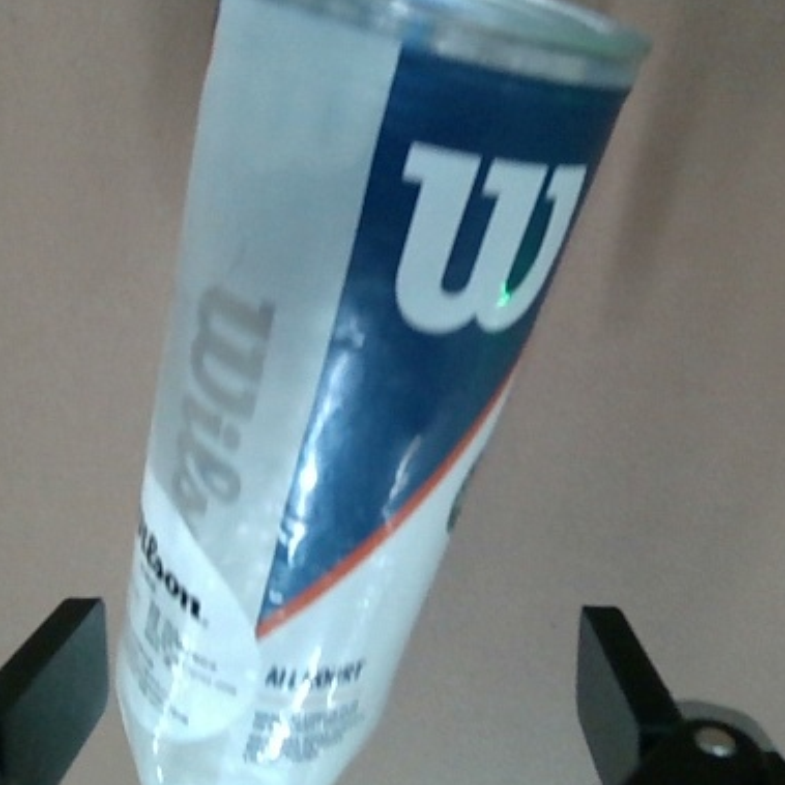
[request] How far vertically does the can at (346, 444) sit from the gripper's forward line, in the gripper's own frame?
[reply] up 0.047 m
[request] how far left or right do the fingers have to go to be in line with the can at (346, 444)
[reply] right 0.002 m
